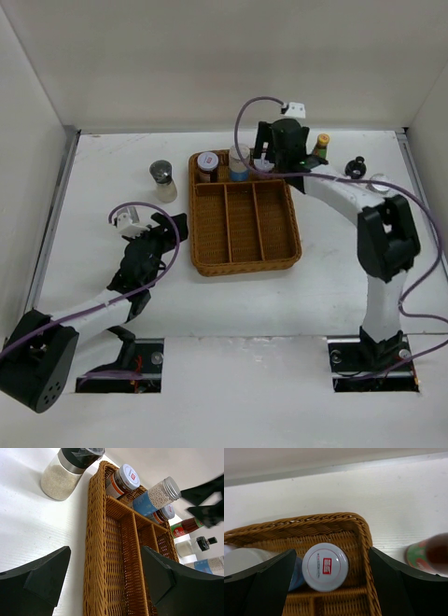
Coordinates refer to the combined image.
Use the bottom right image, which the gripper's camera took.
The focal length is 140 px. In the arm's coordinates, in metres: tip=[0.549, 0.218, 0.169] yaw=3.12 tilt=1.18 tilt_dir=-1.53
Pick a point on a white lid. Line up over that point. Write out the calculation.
White lid: pixel (325, 566)
Where the gripper would land: (336, 554)
Gap right in the picture ≈ -0.015 m
Gap up in the picture ≈ -0.013 m
Picture right, in the arm's axes = (cos(yaw), sin(yaw)) = (cos(3.12), sin(3.12)) = (-1.000, 0.022)
Picture up, in the arm's axes = (-sin(yaw), cos(yaw)) = (-0.022, -1.000)
Move = gap right * picture right + gap up * picture up = -0.015 * (-1.000, 0.022) + (-0.013) * (-0.022, -1.000) = (0.015, 0.013) m
New position = tip + move = (0.549, 0.218) + (0.015, 0.013) = (0.564, 0.231) m
Distance to move = sqrt(0.015^2 + 0.013^2) = 0.01985 m
Lined up before the move (within 0.02 m)? 0.01985 < 0.02, so yes
